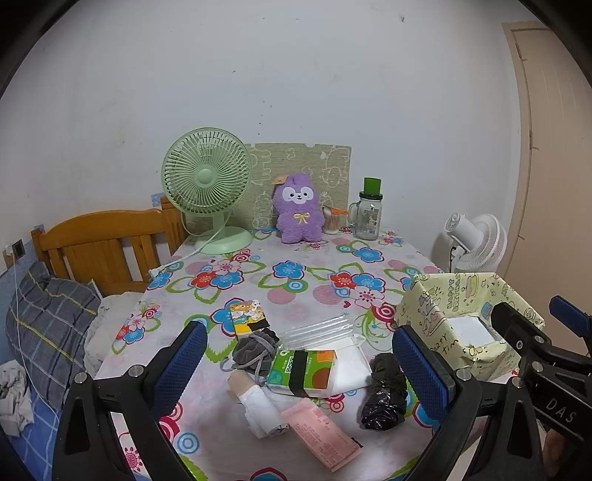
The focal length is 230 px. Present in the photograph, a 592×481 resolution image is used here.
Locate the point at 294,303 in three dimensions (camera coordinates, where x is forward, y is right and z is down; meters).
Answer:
(0.406, -0.008, 0.082)

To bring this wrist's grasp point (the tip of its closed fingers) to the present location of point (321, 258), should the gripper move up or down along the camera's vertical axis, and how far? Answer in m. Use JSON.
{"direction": "up", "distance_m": 0.036}

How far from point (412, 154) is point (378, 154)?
153 mm

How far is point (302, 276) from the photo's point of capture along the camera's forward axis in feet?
1.619

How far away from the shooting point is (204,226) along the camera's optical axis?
0.745 metres

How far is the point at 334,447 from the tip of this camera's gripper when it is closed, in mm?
165

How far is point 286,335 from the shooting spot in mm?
315

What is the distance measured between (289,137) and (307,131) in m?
0.062

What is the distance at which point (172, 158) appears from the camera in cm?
43.0

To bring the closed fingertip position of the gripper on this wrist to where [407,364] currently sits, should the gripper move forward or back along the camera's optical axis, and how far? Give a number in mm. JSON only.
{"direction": "back", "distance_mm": 42}

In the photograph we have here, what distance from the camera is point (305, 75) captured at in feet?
1.845

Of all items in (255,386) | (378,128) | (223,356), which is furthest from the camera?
(378,128)

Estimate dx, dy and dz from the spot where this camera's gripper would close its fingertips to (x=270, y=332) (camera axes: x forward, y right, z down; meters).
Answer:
(0.167, -0.038, 0.065)

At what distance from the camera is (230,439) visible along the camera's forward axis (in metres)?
0.181

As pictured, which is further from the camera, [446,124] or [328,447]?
[446,124]

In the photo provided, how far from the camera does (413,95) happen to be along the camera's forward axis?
24.14 inches

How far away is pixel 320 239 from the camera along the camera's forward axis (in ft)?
2.195

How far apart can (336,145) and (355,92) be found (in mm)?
214

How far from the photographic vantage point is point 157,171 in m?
0.626

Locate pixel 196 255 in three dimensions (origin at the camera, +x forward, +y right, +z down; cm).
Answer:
(58.0, -27.9, -0.8)

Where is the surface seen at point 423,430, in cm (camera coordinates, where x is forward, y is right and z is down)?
(17.7, 14.4, 19.9)

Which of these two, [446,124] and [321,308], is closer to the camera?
[321,308]

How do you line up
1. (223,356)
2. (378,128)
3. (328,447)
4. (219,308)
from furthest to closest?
1. (378,128)
2. (219,308)
3. (223,356)
4. (328,447)

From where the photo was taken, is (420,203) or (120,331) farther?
(420,203)

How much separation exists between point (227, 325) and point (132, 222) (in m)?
0.608

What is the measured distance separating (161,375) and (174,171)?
51.3cm

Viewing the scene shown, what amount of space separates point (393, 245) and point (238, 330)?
526 millimetres
